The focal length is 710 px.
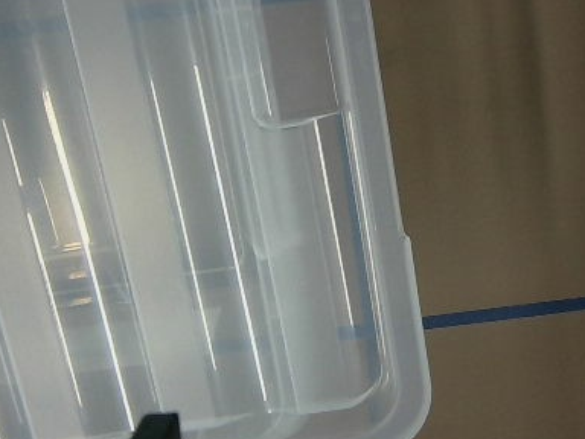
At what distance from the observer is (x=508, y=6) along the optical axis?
0.444m

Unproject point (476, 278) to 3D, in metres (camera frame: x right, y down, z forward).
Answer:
(0.130, 0.042, 0.499)

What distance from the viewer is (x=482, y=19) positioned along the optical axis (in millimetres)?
447

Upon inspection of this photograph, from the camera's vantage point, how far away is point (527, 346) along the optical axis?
51.3cm

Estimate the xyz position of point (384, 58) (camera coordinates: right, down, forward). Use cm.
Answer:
(6.0, -10.6, 45.8)

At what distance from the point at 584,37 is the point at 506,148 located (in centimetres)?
8.8

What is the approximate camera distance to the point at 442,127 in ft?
1.538

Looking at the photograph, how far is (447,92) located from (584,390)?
0.812 feet

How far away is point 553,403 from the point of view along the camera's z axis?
0.526m

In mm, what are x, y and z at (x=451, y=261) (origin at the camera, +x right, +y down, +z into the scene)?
(112, 30, 496)

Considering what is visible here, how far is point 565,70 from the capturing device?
455mm

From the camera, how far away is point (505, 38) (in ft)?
1.476

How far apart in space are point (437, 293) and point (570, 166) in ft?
0.418

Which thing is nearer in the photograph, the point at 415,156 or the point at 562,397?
the point at 415,156

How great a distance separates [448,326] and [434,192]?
101mm

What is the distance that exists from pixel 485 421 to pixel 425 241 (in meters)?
0.149

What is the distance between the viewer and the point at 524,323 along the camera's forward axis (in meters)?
0.508

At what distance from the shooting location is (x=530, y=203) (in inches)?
18.97

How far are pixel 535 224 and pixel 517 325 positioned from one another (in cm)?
7.6
